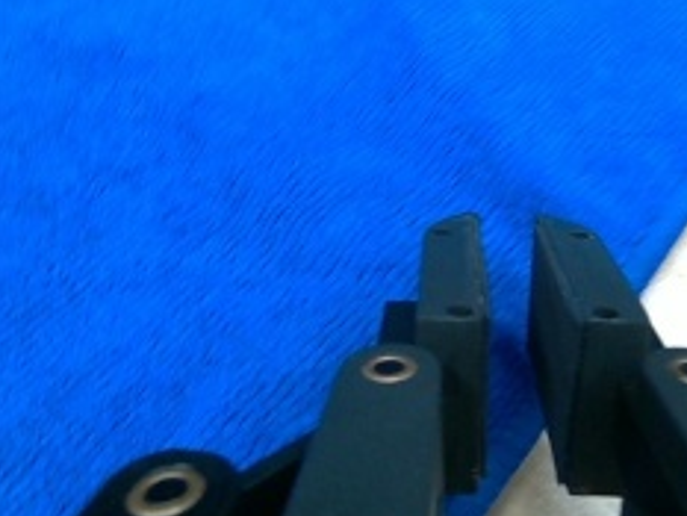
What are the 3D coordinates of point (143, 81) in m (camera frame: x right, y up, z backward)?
(-0.046, 0.042, -0.161)

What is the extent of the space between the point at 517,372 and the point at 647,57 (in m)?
0.09

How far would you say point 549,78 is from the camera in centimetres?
14.8

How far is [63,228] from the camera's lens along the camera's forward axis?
14.3 cm

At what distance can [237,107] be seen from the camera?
0.15m

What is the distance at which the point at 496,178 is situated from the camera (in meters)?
0.14

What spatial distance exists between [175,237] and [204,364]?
0.03 meters

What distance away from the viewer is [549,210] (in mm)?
131

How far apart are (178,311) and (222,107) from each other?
0.05 m

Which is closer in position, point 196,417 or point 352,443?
point 352,443

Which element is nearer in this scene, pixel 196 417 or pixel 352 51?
pixel 196 417

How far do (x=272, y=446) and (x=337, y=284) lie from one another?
33 millimetres

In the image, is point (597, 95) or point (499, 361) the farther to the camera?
point (597, 95)

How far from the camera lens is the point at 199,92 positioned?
0.16 meters

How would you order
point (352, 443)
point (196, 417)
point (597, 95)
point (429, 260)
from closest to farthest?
point (352, 443) → point (429, 260) → point (196, 417) → point (597, 95)

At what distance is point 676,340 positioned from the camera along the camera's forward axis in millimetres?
113

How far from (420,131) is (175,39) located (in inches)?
2.64

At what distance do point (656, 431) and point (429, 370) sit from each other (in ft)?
0.08

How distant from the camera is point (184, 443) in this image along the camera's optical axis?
0.12 meters

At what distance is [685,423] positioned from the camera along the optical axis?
0.189 feet

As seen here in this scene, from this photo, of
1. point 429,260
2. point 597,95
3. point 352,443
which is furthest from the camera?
point 597,95

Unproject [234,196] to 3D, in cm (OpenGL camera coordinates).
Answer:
(-2.2, 1.3, -14.2)

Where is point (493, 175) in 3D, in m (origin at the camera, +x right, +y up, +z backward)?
(0.033, 0.018, -0.138)
